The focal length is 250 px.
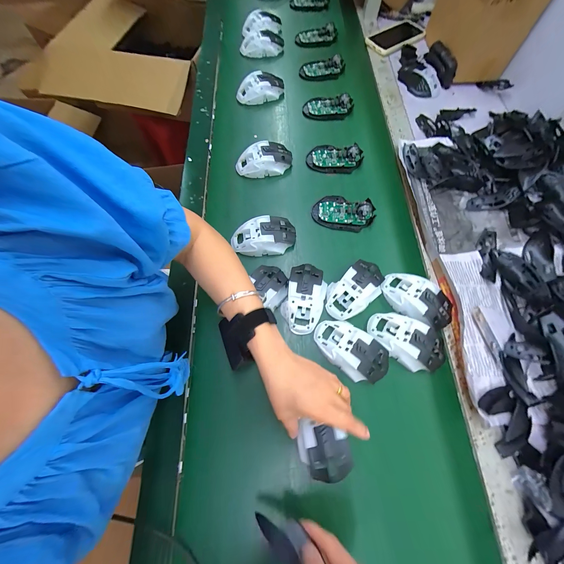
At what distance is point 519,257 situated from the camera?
0.418 meters

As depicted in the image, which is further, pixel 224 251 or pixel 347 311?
pixel 347 311

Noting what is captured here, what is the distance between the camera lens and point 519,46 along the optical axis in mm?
543

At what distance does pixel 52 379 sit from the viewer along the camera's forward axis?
17.0 cm

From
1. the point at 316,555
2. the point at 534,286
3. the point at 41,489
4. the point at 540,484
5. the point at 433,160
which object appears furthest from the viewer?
the point at 433,160

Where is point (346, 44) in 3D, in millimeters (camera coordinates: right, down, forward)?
(186, -679, 710)

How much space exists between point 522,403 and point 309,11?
1150mm

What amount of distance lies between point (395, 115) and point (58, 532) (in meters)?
0.841

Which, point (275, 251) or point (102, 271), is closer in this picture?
point (102, 271)

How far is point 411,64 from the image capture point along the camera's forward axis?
25.33 inches

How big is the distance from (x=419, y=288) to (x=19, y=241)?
0.457 m

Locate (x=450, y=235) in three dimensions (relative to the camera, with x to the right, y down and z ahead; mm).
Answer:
(312, -86, 458)

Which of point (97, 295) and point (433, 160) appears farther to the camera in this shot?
point (433, 160)

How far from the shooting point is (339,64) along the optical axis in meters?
0.636

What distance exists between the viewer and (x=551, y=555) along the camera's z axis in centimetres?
29.7

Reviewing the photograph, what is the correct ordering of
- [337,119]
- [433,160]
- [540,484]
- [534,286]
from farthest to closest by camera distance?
[337,119] > [433,160] > [534,286] > [540,484]

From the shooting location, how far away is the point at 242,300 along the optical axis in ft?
1.027

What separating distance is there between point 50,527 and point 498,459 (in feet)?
1.607

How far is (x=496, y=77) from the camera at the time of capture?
596 mm

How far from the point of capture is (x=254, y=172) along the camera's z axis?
509 millimetres

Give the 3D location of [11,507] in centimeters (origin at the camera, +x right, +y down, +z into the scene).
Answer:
(-16.3, 13.6, 15.0)

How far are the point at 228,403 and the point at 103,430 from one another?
0.251m

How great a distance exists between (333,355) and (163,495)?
11.47 inches
